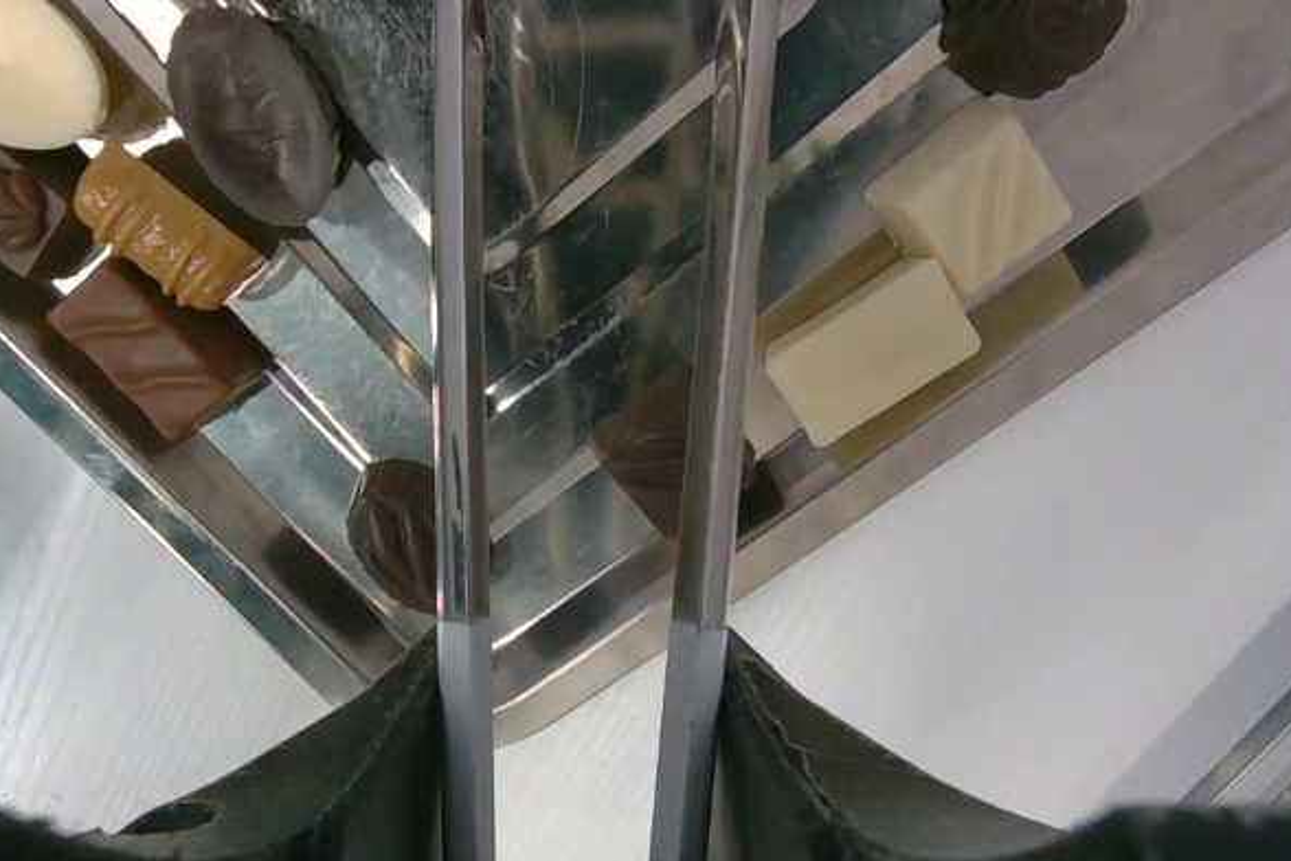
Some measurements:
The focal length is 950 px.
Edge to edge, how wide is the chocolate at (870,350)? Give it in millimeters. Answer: 23 millimeters
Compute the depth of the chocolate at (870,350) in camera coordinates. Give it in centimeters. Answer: 17.9 centimeters
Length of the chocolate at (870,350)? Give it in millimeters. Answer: 36 millimeters
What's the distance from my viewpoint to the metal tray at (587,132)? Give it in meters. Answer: 0.179 meters
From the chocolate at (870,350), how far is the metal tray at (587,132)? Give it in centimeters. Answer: 6.7 centimeters
